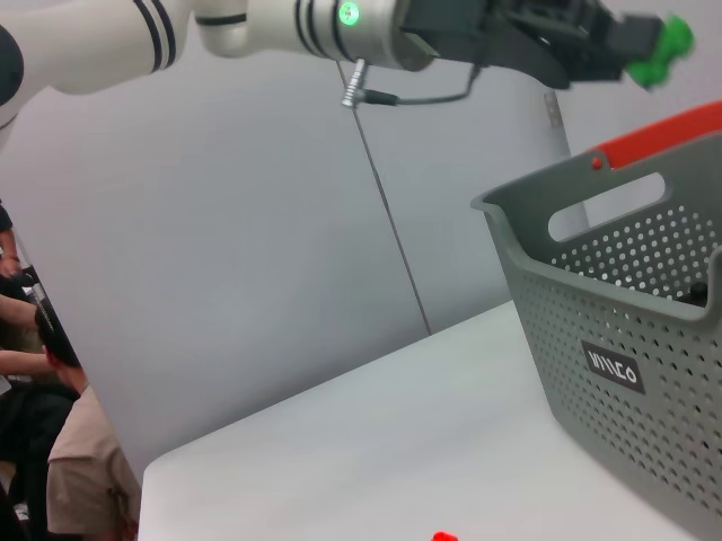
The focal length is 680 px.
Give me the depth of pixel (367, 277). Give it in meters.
0.87 meters
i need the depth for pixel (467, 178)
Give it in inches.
35 inches
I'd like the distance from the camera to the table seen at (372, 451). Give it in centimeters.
63 centimeters
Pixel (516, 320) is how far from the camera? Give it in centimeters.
82 centimeters
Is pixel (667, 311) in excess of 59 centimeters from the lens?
nope
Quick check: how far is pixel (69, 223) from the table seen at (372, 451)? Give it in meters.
0.42 meters
